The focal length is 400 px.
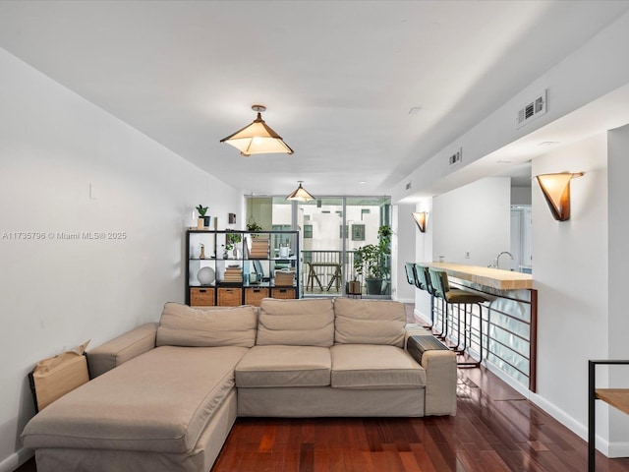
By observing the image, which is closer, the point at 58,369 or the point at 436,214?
the point at 58,369

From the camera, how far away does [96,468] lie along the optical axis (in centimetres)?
226

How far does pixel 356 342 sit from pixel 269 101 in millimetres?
2302

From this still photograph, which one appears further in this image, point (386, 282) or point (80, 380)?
point (386, 282)

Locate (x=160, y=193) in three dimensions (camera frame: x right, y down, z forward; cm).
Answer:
(-184, -51, 476)

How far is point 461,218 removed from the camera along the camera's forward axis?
22.3ft

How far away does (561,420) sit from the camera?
10.4ft

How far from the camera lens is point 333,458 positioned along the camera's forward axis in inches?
103

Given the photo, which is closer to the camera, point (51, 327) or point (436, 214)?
point (51, 327)

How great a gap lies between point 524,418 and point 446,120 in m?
2.65

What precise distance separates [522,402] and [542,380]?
0.95 ft

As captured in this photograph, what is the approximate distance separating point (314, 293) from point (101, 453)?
7621 mm

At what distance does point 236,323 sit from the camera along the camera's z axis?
148 inches

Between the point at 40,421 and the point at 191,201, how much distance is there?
3965mm

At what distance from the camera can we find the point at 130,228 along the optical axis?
399 cm

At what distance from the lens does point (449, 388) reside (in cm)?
322

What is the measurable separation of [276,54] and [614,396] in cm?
264

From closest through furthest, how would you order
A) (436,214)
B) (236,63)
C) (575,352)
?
(236,63), (575,352), (436,214)

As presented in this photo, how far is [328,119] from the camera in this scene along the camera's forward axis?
3711 mm

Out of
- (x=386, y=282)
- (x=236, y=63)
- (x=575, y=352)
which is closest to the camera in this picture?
(x=236, y=63)

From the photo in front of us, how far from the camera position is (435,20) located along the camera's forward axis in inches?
79.7

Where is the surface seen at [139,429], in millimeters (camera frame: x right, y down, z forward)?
(-966, 1063, 2188)

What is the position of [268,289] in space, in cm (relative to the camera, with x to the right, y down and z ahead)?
(-62, 72, 536)
